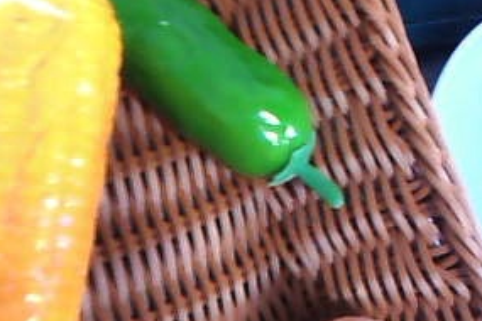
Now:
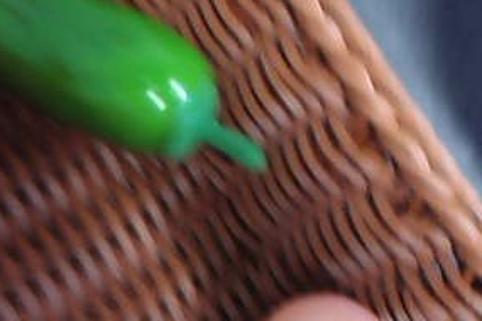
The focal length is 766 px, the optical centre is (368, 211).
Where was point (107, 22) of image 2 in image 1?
[247, 64]
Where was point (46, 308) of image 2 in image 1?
[128, 284]
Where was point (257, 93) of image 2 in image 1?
[340, 144]
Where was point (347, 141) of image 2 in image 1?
[408, 198]
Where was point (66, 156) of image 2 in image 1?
[163, 159]
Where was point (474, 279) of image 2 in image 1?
out of view
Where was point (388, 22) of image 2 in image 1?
hidden
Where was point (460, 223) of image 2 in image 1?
out of view
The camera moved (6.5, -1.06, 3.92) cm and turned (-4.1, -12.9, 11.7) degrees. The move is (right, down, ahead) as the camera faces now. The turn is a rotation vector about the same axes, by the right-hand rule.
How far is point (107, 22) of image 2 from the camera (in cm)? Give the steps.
In image 1: (247, 64)
Lens distortion: small
Corrected for the turn = (247, 64) rotated by (4.1, 12.9, -11.7) degrees = (386, 19)
Disparity in x = 386 - 107 = 279 px
Pixels from centre = 386 - 368 = 18 px
Depth = (focal length · move right - pixels from centre · move ahead) / disparity = (766 · 6.5 - 18 · 3.92) / 279 = (4979 - 70.56) / 279 = 4908.44 / 279 = 17.6 cm
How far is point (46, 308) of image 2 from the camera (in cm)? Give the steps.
In image 1: (128, 284)
Lens distortion: small
Corrected for the turn = (128, 284) rotated by (4.1, 12.9, -11.7) degrees = (321, 255)
Disparity in x = 321 - 46 = 275 px
Pixels from centre = 321 - 368 = -47 px
Depth = (focal length · move right - pixels from centre · move ahead) / disparity = (766 · 6.5 - (-47) · 3.92) / 275 = (4979 - (-184.24)) / 275 = 5163.24 / 275 = 18.8 cm
